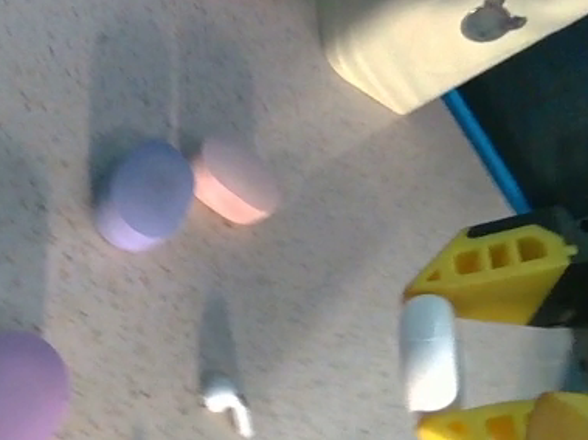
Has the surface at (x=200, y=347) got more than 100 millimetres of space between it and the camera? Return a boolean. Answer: true
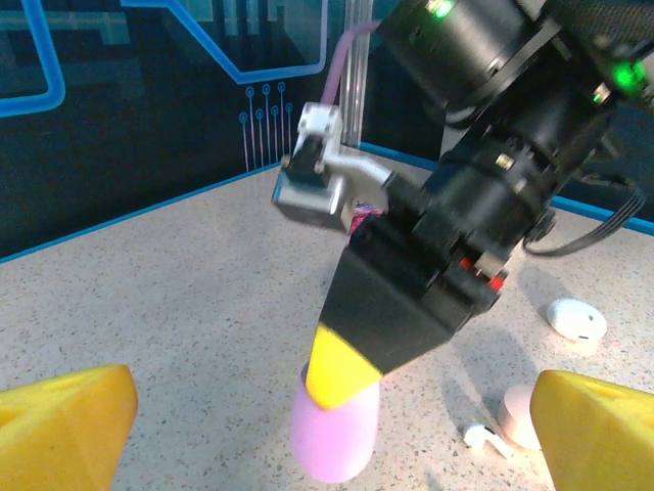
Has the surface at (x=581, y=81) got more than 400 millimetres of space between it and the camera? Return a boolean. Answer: false
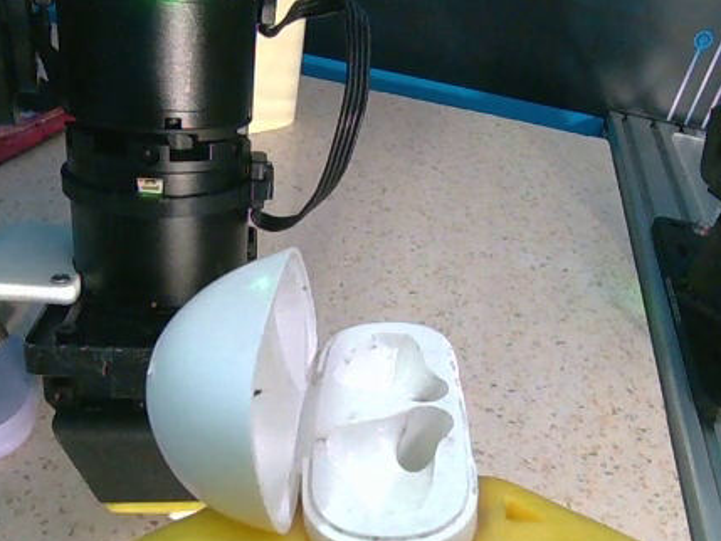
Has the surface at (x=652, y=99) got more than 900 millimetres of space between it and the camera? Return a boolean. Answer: false
